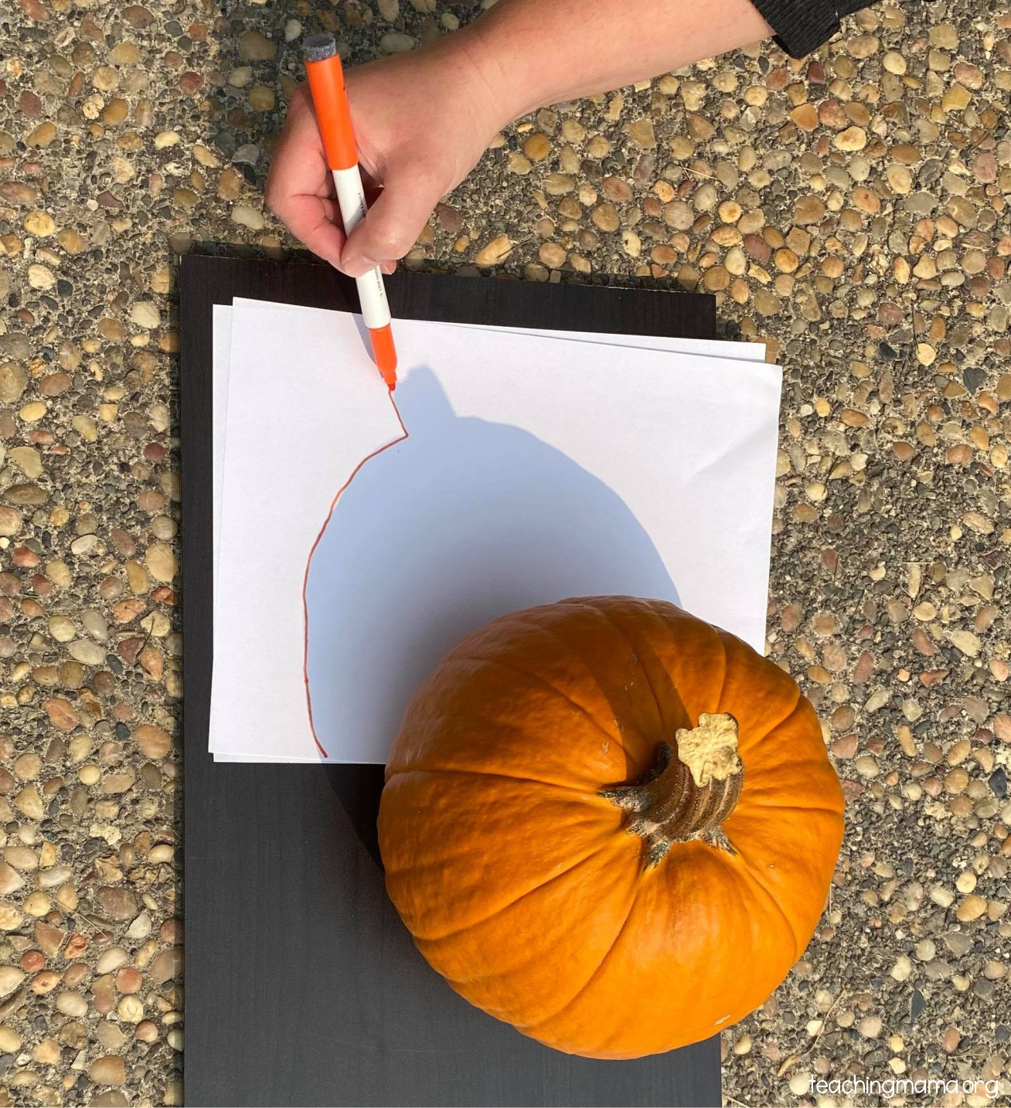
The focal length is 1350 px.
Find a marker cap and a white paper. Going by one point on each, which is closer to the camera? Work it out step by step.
Marker cap: at (331, 101), depth ≈ 54.4 cm
White paper: at (464, 508), depth ≈ 70.6 cm
Depths: 54.4 < 70.6
Answer: marker cap
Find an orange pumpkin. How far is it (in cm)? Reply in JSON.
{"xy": [609, 826], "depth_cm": 55.8}
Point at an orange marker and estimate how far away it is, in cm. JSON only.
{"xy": [348, 188], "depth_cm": 60.1}
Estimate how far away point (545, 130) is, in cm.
74.2
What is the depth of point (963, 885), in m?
0.752
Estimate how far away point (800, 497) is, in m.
0.754
